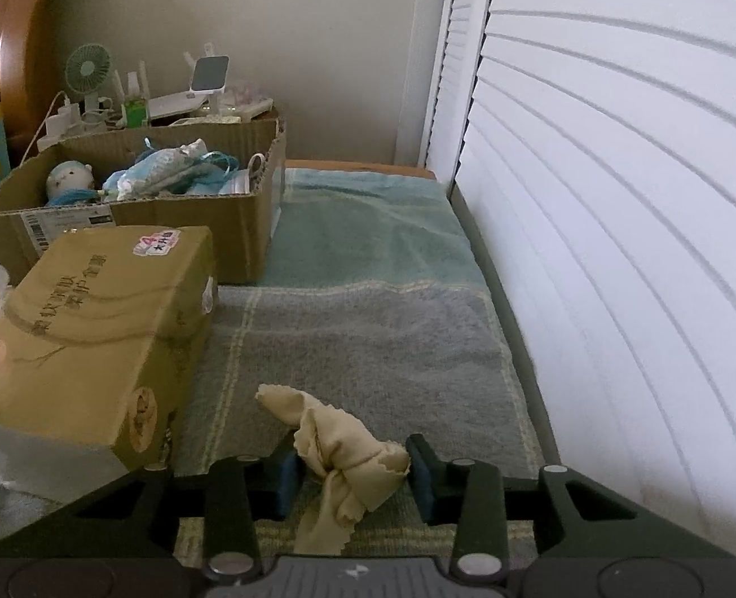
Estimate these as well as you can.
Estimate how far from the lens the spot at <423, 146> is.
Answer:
Approximately 89.0 centimetres.
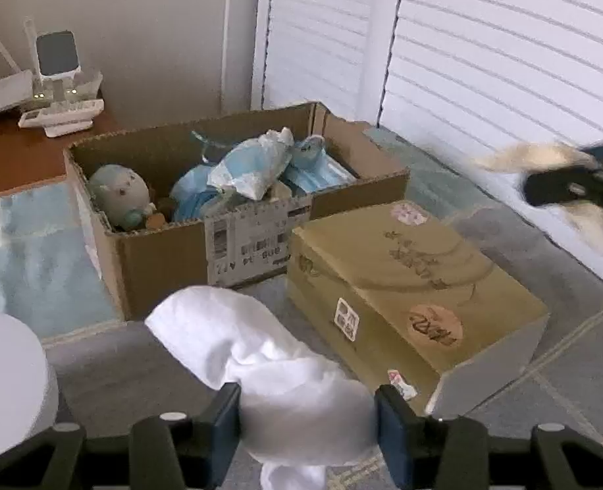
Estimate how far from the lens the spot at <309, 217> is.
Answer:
Approximately 32.5 centimetres.
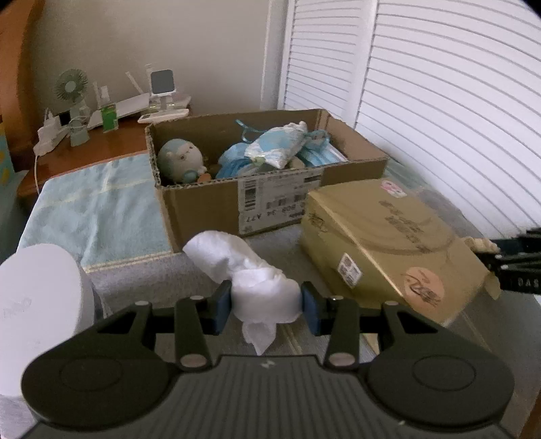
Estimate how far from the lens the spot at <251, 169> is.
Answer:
Approximately 24.8 centimetres.
